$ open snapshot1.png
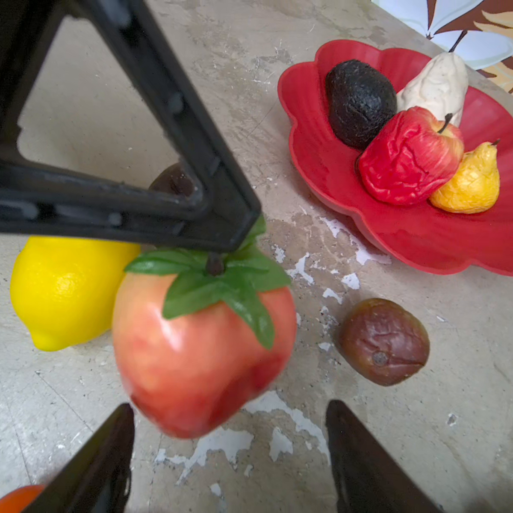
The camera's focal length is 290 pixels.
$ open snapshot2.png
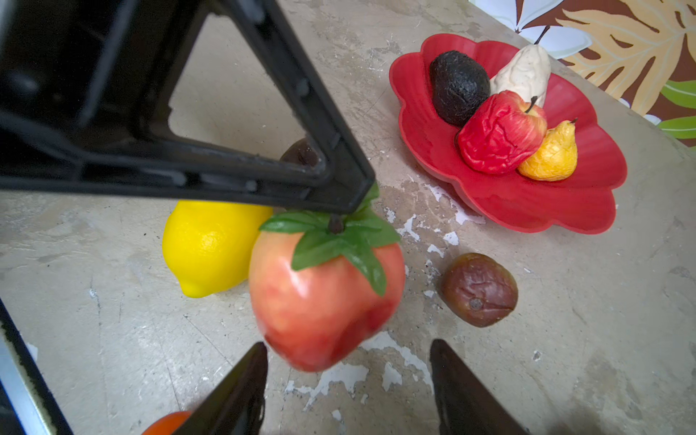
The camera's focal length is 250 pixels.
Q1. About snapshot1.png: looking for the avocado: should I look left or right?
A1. Right.

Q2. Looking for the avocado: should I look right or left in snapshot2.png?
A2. Right.

